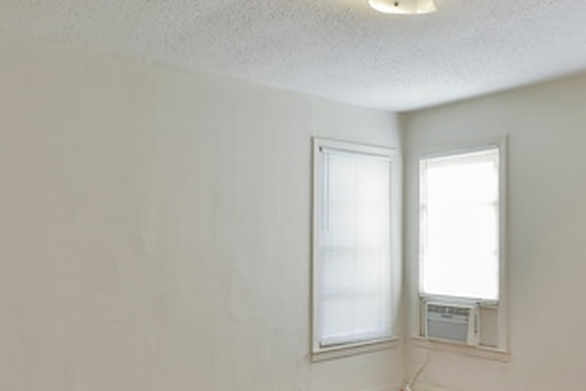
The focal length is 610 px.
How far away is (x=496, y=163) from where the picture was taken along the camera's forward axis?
4.65 metres

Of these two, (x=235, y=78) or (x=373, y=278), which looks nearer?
(x=235, y=78)

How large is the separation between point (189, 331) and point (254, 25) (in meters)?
2.02

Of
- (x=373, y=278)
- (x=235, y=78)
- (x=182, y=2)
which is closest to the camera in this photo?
(x=182, y=2)

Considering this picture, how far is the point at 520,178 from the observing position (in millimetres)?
4454

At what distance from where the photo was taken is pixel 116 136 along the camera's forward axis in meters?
3.85

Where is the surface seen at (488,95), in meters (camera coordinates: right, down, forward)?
(1.54, -0.78, 4.67)

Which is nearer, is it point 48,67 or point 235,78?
point 48,67

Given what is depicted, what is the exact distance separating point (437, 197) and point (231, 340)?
212 cm

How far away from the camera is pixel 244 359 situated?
14.2ft

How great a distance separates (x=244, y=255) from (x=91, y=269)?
1.07 m

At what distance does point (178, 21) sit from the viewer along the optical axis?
3276 millimetres

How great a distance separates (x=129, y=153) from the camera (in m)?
3.90

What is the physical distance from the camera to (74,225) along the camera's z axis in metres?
3.67

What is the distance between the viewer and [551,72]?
13.2 feet

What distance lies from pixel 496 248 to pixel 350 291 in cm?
122

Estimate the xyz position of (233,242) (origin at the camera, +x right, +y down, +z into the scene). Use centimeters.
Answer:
(-40, 33, 433)

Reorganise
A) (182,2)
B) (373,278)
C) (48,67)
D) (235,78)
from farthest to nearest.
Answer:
(373,278), (235,78), (48,67), (182,2)

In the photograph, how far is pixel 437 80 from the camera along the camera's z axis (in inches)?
167

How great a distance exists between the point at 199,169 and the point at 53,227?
39.4 inches

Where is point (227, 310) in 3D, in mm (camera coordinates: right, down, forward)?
(-438, 801, 4274)

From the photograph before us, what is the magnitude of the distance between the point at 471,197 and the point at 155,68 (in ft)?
8.47

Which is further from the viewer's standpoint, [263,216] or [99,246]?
[263,216]
